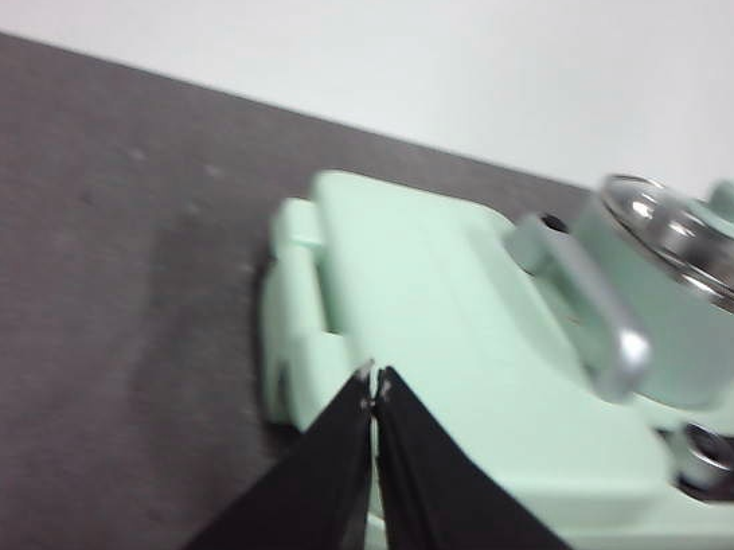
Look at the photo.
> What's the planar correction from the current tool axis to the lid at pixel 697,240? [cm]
Right 21.7 centimetres, down 7.3 centimetres.
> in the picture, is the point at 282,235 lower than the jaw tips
No.
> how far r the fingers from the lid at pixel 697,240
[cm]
Approx. 36.5 centimetres.
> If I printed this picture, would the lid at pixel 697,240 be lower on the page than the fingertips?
No.
